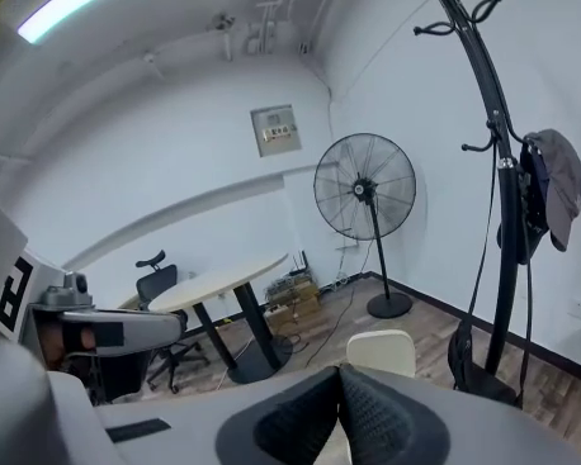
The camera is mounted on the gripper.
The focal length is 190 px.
the upright lid seen at [383, 354] camera range:
1.4ft
straight-line distance the standing fan seen at [365, 189] to the upright lid seen at [383, 354]:
4.3ft
true distance the spot at [197, 188] to the spot at [439, 178]:
8.0ft
depth at the standing fan seen at [365, 189]:
4.9ft
distance from camera to the spot at [274, 100]:
7.9ft
the spot at [439, 178] camera range:
3.6ft
the spot at [329, 332] depth estimate:
5.1ft
nearest pick (the spot at [269, 294], the spot at [410, 183]):
the spot at [410, 183]
